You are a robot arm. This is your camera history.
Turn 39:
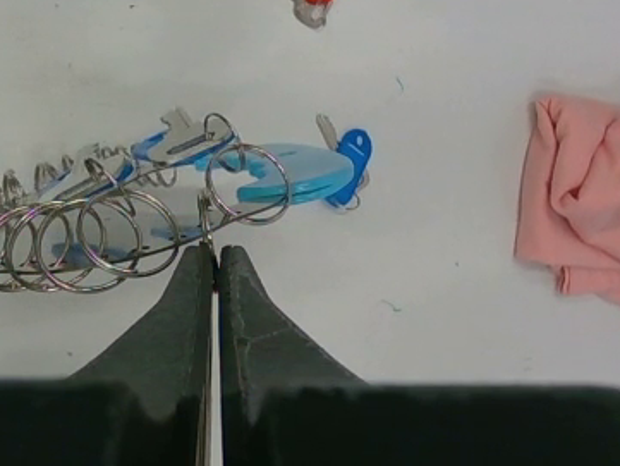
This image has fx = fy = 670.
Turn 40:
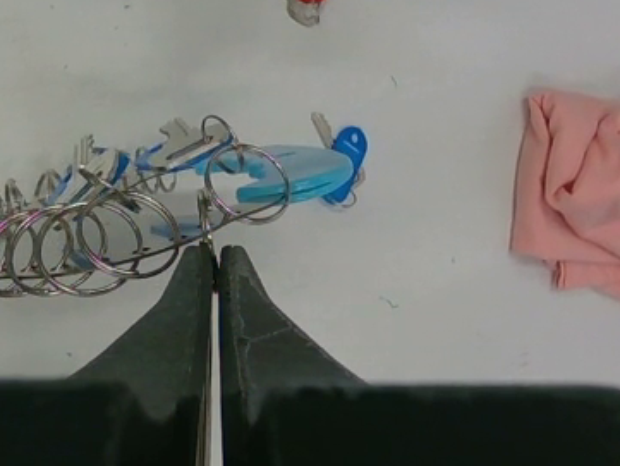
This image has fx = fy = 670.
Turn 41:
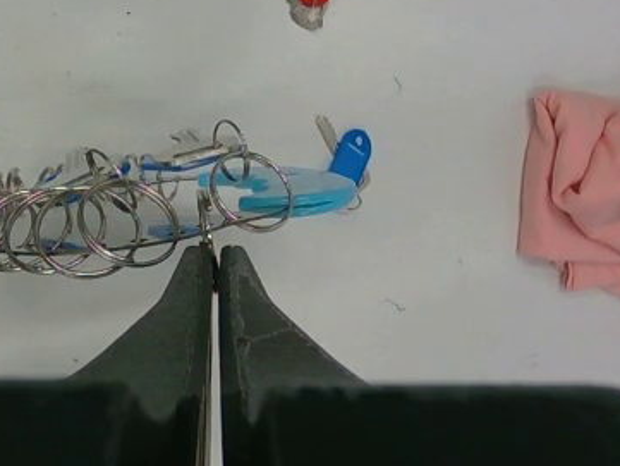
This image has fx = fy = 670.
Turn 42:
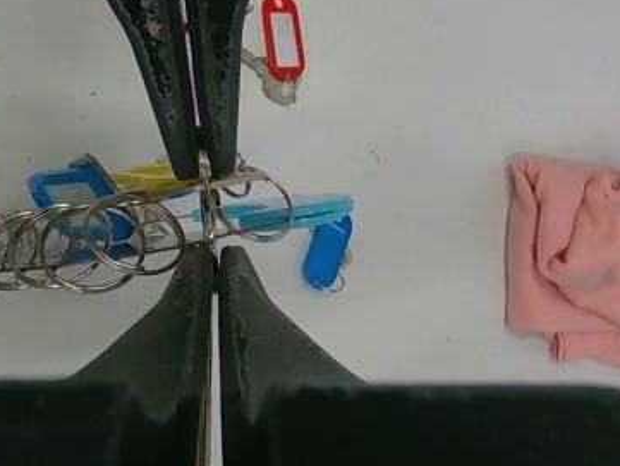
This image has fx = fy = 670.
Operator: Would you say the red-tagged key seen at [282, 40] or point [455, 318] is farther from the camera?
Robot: Point [455, 318].
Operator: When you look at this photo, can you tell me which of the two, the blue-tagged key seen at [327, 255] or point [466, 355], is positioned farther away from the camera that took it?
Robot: Point [466, 355].
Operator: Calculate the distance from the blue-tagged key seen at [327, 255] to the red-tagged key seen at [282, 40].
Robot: 11.8 centimeters.
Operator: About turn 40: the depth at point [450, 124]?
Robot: 43.9 centimeters.
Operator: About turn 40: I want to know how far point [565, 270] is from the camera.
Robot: 50.4 centimeters.
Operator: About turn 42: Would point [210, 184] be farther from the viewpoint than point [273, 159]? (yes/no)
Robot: No.
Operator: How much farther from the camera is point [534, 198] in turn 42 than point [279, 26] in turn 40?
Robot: 9.2 centimeters.
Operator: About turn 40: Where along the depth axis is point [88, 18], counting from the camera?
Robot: 30.1 centimeters.
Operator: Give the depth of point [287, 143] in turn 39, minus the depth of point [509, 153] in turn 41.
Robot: -10.3 centimeters.
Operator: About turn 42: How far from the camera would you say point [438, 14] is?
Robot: 42.5 centimeters.
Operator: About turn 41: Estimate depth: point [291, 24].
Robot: 36.3 centimeters.
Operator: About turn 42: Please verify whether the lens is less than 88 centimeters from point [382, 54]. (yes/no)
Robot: Yes.
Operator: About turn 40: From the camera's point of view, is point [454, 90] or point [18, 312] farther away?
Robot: Point [454, 90].
